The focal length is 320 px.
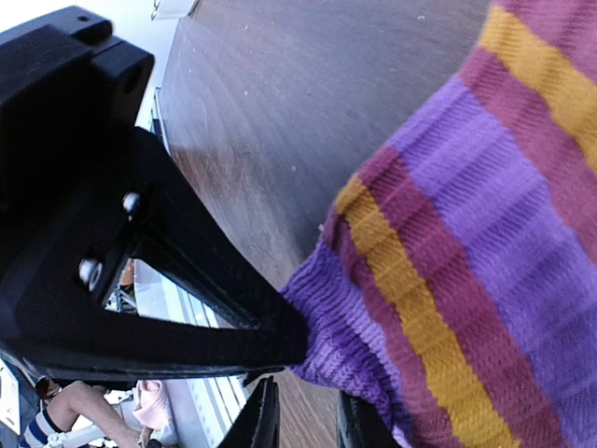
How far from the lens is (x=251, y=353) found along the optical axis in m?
0.075

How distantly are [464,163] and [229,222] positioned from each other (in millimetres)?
141

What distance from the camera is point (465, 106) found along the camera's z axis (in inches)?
2.38

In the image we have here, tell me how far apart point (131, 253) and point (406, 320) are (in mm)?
80

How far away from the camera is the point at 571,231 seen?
0.139ft

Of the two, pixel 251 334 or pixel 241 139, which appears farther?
pixel 241 139

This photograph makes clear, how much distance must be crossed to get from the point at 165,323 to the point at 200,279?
3.1cm

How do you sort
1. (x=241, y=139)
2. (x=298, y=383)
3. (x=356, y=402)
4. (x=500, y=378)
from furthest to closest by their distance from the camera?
(x=241, y=139) > (x=298, y=383) > (x=356, y=402) > (x=500, y=378)

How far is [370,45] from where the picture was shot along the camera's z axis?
0.087 m

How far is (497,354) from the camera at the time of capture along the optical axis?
0.054 meters

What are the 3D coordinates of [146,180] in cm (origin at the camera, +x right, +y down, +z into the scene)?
(-3.9, -1.0, 7.3)

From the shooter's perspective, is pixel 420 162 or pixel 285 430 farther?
pixel 285 430

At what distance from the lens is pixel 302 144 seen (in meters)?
0.118

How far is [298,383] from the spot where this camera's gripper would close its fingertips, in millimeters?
31

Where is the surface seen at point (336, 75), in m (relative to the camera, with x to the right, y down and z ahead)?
(0.011, -0.051, 0.101)

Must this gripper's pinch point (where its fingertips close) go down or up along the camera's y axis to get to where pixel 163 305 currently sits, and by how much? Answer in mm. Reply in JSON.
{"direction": "down", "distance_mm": 50}

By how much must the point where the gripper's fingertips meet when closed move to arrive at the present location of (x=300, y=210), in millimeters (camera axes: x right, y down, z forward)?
(-3, -59, 27)

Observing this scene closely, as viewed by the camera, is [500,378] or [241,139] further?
[241,139]

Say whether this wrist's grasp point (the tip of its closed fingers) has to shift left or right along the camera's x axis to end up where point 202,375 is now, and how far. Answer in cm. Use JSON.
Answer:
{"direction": "left", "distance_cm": 2.9}

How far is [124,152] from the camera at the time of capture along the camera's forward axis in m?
0.070

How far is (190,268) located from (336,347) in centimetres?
4.8

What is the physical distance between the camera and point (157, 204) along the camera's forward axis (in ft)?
0.264

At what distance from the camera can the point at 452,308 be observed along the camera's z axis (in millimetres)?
64

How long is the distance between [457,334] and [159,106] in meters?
0.501

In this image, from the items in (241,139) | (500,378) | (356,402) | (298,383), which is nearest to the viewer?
(500,378)

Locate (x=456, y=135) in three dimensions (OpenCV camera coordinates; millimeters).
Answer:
(34, -19, 62)

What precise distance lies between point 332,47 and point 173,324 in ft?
0.334
